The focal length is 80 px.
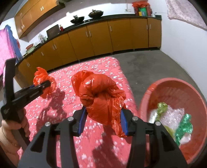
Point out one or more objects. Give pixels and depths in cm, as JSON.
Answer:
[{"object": "red basket", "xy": [152, 90], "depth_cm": 18.1}]

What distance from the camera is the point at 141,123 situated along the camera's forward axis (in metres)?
0.07

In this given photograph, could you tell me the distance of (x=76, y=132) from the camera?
0.06 m

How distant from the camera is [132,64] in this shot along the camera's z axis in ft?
3.81

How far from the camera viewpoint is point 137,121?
0.07m

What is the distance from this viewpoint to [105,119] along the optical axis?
10.5cm

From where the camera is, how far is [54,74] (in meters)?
0.38

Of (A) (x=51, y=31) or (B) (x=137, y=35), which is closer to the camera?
(B) (x=137, y=35)

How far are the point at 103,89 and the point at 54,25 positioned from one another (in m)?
2.34

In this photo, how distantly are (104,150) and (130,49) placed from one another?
1.73 metres

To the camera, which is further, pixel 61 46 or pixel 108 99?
pixel 61 46

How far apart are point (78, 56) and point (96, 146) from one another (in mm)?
1630

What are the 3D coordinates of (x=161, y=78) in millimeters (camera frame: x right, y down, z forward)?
(765, -83, 839)

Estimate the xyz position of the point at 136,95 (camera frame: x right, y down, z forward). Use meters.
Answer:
(0.345, 0.112, 0.778)

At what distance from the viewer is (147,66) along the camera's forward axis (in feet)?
3.49

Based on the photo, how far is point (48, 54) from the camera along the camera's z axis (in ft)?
4.56

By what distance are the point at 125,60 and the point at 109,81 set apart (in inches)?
50.74

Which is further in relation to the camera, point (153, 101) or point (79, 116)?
point (153, 101)
